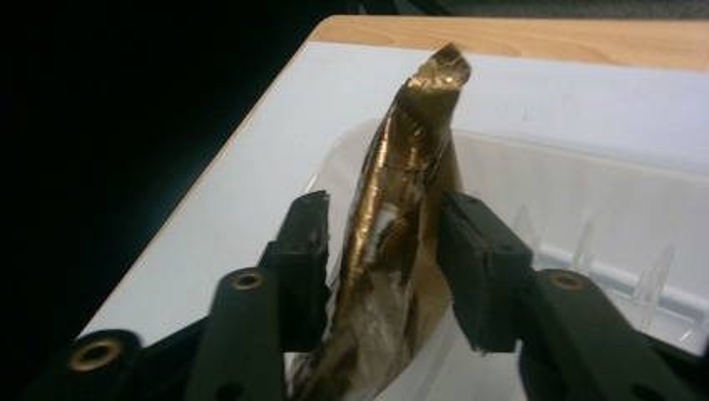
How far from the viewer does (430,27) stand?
14.42 inches

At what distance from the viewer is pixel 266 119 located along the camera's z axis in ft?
1.323

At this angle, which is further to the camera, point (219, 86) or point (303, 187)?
point (219, 86)

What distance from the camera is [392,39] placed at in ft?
1.253

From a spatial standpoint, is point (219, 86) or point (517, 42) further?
point (219, 86)

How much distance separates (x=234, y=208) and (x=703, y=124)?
0.351m

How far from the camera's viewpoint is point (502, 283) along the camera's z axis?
7.2 centimetres

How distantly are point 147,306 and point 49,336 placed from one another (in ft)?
0.463

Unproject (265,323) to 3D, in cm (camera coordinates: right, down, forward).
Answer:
(-1.4, 2.0, 5.9)

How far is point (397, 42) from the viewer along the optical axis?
1.231 feet

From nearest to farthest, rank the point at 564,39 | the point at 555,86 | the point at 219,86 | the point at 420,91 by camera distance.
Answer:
the point at 420,91, the point at 555,86, the point at 564,39, the point at 219,86

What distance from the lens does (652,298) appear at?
0.563 feet

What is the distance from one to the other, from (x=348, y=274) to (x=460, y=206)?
3.3cm

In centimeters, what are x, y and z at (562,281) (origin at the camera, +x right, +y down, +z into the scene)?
(3.9, 1.5, 6.8)

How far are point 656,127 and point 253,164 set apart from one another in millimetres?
326

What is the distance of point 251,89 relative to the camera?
1.503 feet

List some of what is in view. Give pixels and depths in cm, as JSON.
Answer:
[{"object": "gold foil pouch", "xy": [393, 218], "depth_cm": 8.7}]

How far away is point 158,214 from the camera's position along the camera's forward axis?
42.4cm
